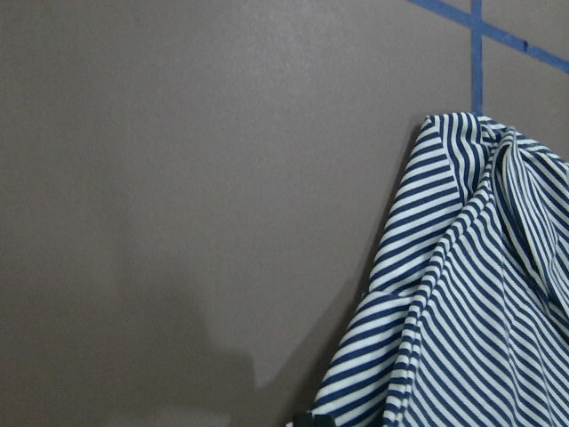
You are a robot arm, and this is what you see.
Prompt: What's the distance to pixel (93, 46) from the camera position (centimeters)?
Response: 16.4 centimeters

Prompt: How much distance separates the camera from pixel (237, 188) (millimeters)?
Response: 185 millimeters

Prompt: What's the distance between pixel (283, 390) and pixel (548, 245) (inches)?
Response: 7.1 inches

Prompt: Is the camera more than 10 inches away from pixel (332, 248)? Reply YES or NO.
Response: NO

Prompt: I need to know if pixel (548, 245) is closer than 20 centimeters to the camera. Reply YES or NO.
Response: NO

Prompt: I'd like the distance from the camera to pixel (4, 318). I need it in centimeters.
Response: 14.1 centimeters

